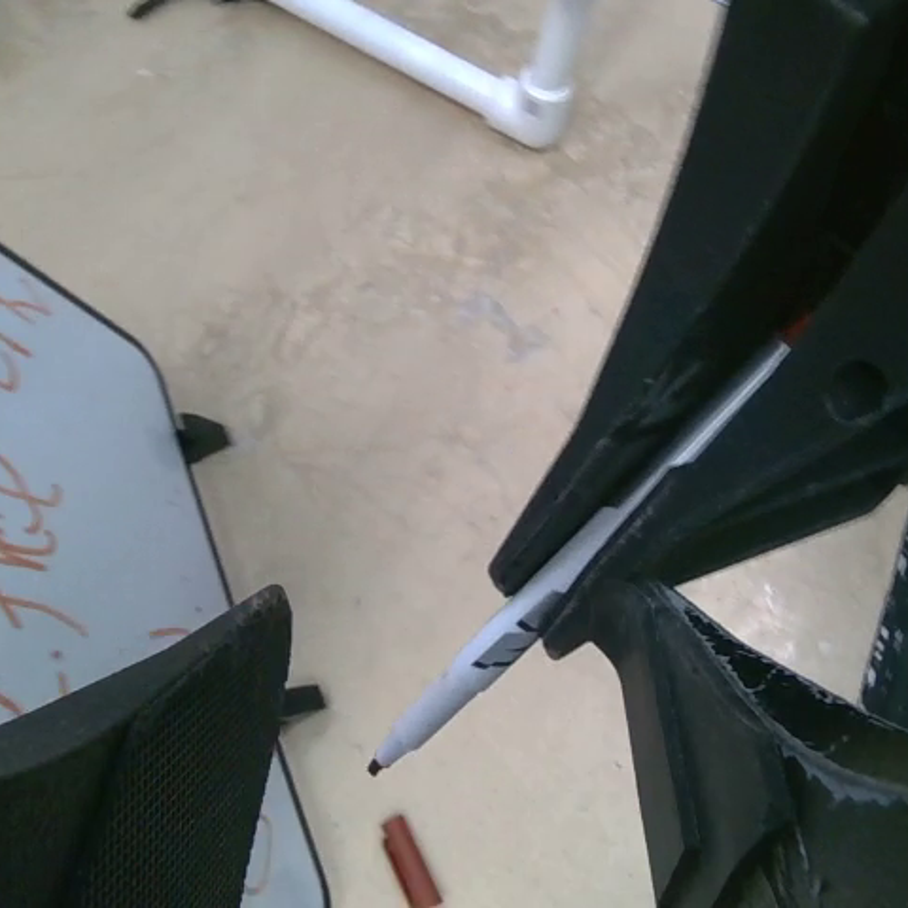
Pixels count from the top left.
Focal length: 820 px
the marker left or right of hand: right
